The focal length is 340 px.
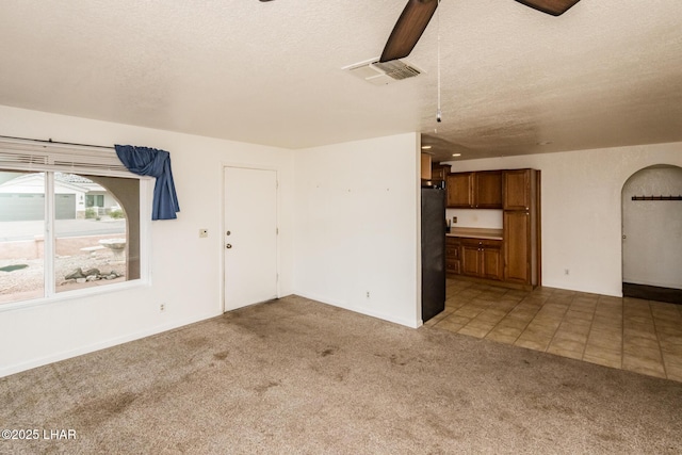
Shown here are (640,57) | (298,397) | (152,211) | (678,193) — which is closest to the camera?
(640,57)

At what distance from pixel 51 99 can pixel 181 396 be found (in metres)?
2.73

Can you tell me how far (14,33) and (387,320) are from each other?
4.25 metres

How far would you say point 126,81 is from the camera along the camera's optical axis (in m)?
2.46

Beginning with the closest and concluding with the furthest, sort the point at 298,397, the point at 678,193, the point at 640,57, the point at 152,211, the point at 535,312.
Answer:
1. the point at 640,57
2. the point at 298,397
3. the point at 152,211
4. the point at 535,312
5. the point at 678,193

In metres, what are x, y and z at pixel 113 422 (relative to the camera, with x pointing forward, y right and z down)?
(2.40, -1.62, 1.39)

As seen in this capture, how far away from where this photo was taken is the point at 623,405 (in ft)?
8.45

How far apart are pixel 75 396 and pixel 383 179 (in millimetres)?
3820

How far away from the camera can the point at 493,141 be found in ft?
15.9

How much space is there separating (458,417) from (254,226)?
12.2ft

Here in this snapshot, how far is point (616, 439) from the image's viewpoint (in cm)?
220

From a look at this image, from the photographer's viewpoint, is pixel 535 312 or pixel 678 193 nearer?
pixel 535 312

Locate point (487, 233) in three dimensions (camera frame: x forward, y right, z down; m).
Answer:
(6.74, 2.92, 0.13)

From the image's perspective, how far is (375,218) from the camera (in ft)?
15.3

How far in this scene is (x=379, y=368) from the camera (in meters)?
3.18

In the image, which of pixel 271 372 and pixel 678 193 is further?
pixel 678 193

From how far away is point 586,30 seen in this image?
176 cm

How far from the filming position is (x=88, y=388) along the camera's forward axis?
2850 mm

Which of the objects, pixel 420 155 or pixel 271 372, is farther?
pixel 420 155

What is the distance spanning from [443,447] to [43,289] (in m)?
3.87

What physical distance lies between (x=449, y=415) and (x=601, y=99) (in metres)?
2.90

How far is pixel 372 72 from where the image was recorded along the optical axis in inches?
89.7

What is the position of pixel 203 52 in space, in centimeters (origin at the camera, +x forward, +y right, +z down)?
(200, -81, -103)
